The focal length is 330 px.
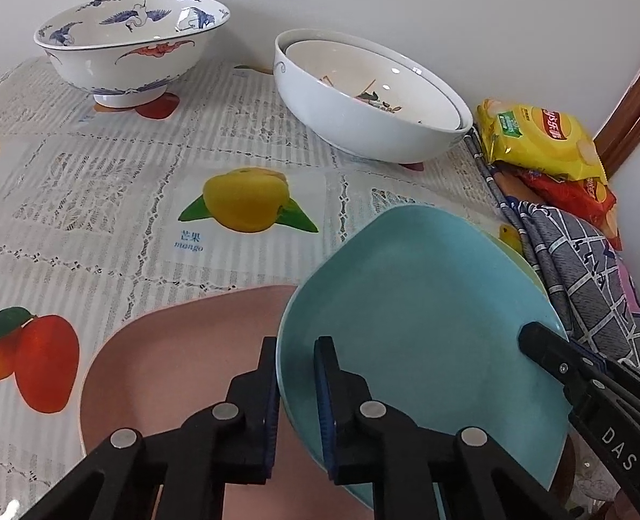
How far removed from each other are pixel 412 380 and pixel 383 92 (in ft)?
1.038

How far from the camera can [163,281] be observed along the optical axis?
16.7 centimetres

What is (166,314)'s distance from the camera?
13.0cm

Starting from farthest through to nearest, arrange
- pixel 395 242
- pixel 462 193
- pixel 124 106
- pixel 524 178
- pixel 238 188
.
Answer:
1. pixel 524 178
2. pixel 462 193
3. pixel 124 106
4. pixel 238 188
5. pixel 395 242

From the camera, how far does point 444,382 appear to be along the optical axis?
0.482 feet

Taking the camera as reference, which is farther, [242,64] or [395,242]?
[242,64]

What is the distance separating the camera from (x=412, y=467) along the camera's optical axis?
0.058 metres

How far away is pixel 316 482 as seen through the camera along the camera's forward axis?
12.9 centimetres

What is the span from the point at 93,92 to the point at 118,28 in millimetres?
126

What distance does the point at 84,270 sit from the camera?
0.152 meters

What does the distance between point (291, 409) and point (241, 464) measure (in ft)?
0.119

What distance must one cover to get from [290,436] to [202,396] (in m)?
0.045

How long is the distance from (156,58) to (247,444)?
246 millimetres

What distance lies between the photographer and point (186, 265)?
0.176 metres

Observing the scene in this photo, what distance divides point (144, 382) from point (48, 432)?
0.204 ft

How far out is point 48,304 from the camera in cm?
13.4

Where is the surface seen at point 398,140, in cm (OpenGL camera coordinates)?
(6.0, 9.0, -23.3)

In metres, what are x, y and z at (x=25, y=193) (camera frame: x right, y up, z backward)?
(-0.205, 0.048, -0.159)

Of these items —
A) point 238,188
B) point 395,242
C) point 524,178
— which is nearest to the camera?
point 395,242

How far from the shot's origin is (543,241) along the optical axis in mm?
265

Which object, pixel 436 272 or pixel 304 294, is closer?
pixel 304 294

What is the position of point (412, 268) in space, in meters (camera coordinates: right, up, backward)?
(0.049, -0.004, -0.169)

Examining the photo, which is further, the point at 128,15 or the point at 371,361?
the point at 128,15
